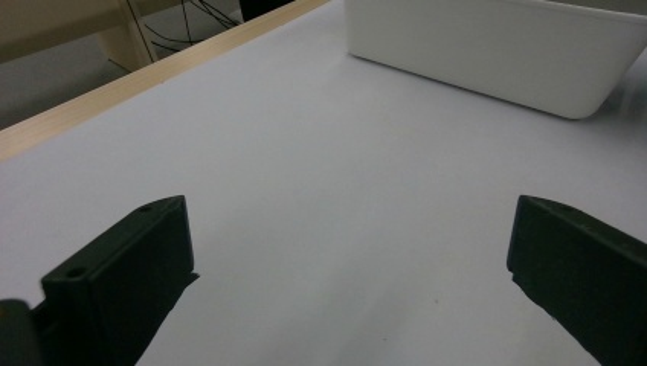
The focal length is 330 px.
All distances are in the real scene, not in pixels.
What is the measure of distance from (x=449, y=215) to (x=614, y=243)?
17.6cm

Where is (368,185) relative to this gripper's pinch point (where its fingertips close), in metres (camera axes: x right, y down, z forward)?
(0.026, -0.006, 0.149)

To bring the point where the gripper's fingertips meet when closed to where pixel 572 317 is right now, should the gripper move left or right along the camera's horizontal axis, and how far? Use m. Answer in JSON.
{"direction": "right", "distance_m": 0.049}

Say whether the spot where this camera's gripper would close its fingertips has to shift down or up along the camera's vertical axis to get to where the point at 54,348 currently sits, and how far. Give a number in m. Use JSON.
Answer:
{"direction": "down", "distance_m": 0.020}

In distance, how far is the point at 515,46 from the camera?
29.2cm

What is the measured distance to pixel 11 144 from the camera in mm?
329

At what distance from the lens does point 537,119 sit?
317 mm

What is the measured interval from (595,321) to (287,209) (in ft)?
0.642

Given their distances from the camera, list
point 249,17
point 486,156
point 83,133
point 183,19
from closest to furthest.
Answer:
point 486,156, point 83,133, point 249,17, point 183,19

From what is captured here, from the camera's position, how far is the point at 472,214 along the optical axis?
0.241 meters

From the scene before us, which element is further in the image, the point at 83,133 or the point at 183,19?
the point at 183,19

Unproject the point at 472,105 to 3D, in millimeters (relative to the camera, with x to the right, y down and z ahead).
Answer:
(150, -78, 334)

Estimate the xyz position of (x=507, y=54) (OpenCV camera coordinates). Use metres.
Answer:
(0.167, -0.118, 0.299)

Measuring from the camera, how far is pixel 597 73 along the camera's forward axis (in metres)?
0.270

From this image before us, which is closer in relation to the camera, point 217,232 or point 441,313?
point 441,313

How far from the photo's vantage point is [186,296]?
0.200m

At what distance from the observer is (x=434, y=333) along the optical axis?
18.5 cm

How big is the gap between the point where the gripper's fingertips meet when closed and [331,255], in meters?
0.113

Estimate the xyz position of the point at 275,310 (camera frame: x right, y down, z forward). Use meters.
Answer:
(-0.028, 0.075, 0.195)

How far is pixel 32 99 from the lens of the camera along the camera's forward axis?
1.598m

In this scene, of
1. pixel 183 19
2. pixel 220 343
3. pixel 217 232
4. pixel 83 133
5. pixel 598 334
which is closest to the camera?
pixel 598 334

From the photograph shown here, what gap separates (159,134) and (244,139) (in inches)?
3.25

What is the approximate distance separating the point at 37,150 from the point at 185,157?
13.9 centimetres

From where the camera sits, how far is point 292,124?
31.8 cm

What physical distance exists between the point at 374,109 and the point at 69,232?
0.276 metres

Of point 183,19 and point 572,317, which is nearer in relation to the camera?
point 572,317

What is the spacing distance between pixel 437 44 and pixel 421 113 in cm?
7.2
